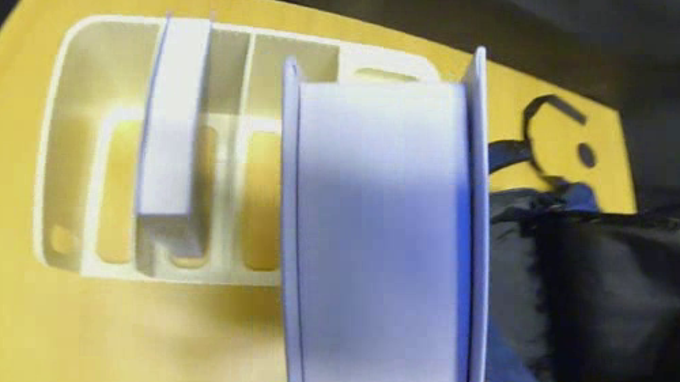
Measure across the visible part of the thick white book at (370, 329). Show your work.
Real size ≈ 4.3 cm
Edge pixels: (284, 329), (486, 329)
Size in pixels = 486 - 284 = 202 px
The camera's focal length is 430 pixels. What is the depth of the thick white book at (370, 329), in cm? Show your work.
Distance = focal length · real size / size in pixels = 430 · 4.3 / 202 = 9.2 cm
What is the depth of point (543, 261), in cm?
56.1
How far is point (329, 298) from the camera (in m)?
0.088
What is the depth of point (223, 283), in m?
0.447
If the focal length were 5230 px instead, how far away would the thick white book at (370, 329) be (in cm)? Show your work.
Distance = focal length · real size / size in pixels = 5230 · 4.3 / 202 = 111.3 cm
